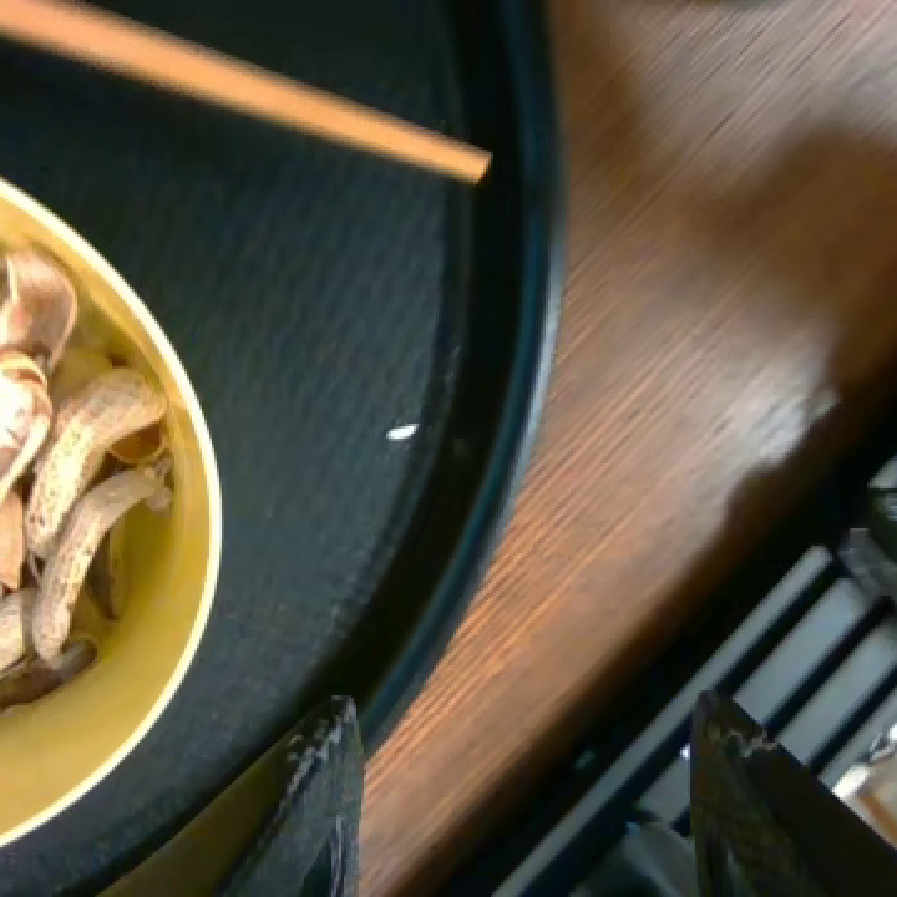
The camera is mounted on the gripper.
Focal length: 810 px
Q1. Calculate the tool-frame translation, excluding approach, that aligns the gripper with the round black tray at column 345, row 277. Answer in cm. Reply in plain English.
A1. Go 4.1 cm to the left and 2.7 cm up.

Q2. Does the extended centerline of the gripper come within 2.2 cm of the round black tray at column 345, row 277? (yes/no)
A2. No.

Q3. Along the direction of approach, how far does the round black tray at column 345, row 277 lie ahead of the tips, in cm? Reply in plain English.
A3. Estimated 10.9 cm.

